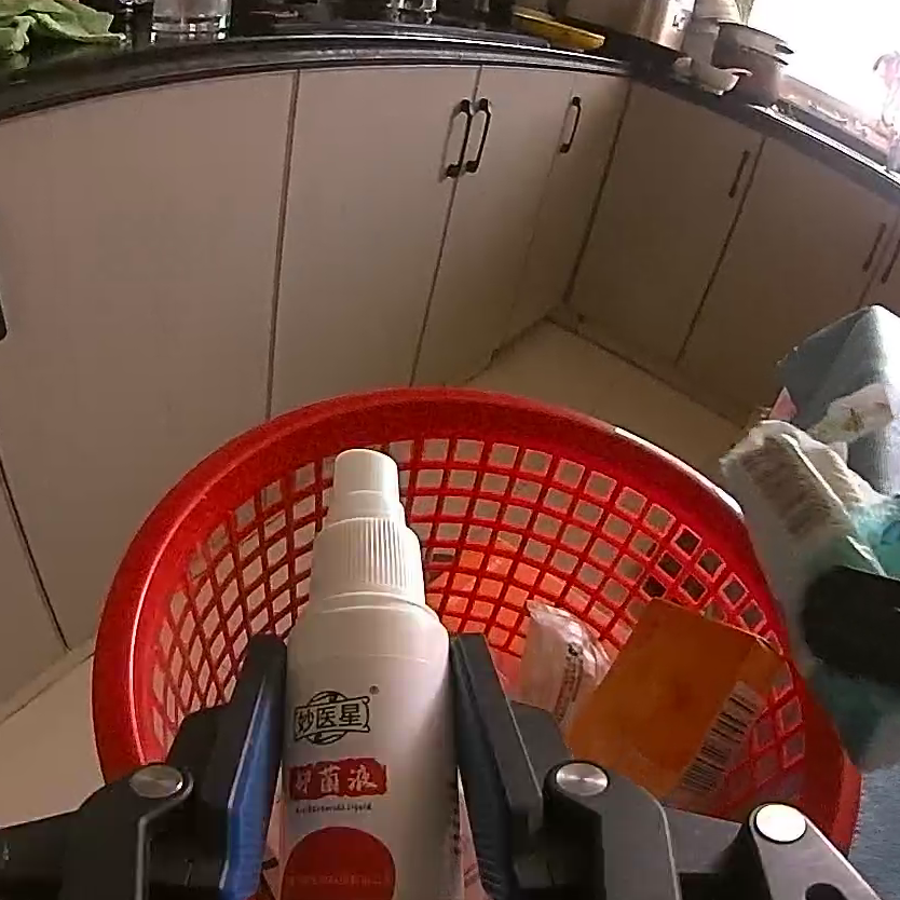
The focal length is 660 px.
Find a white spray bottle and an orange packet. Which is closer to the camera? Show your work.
White spray bottle: pixel (369, 736), depth ~ 9.6 cm
Orange packet: pixel (671, 714), depth ~ 17.7 cm
Compare the depths: 9.6 < 17.7
Closer: white spray bottle
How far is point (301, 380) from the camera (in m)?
0.95
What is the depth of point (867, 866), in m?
0.12
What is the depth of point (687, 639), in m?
0.18
